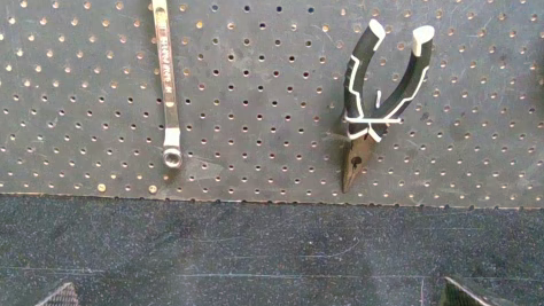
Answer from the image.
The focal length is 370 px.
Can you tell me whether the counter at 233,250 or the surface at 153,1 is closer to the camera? surface at 153,1
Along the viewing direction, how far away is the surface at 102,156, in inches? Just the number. 13.8
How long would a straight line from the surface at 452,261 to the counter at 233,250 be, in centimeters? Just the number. 18.7
